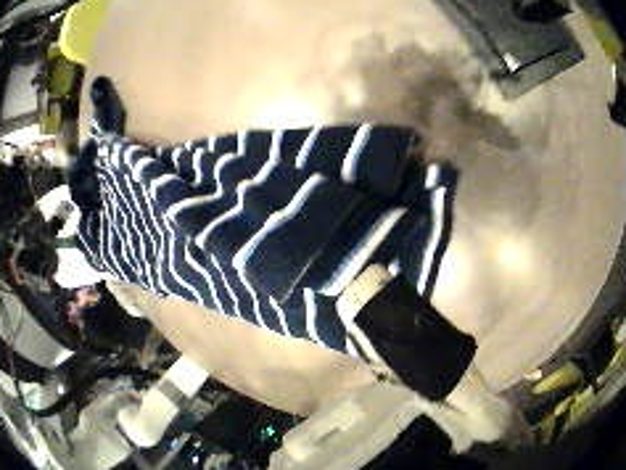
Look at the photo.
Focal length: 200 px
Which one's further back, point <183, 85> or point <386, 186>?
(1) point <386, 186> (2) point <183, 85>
(2) point <183, 85>

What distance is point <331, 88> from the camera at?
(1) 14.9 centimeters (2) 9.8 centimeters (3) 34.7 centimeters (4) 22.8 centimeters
(2) 9.8 centimeters

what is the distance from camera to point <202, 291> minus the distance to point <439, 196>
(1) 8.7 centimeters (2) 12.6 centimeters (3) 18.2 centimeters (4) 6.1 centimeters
(1) 8.7 centimeters

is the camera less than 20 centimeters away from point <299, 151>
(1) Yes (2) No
(1) Yes

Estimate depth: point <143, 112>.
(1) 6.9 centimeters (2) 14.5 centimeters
(2) 14.5 centimeters

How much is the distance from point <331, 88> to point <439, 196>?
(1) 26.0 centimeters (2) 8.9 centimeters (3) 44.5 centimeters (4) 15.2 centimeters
(2) 8.9 centimeters

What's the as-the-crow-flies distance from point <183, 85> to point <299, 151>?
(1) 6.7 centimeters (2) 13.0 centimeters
(2) 13.0 centimeters

